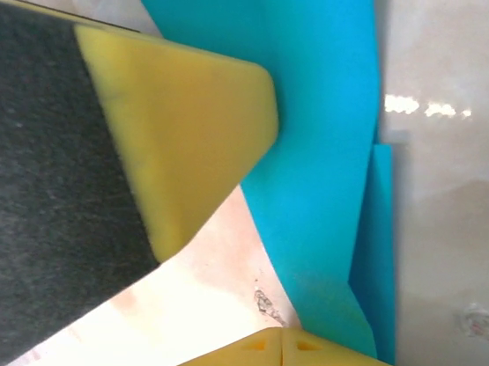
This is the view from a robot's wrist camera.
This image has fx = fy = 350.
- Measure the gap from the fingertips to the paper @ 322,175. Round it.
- 5 centimetres
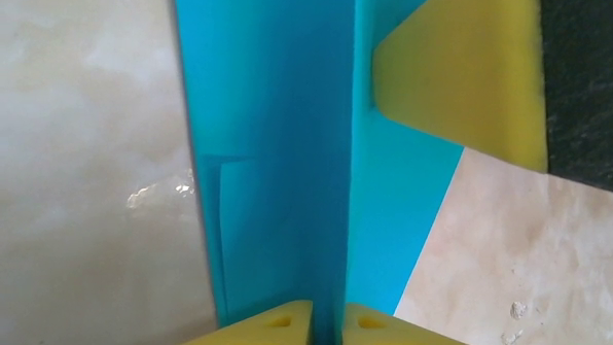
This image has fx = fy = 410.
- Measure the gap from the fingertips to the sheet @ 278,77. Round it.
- 6 centimetres
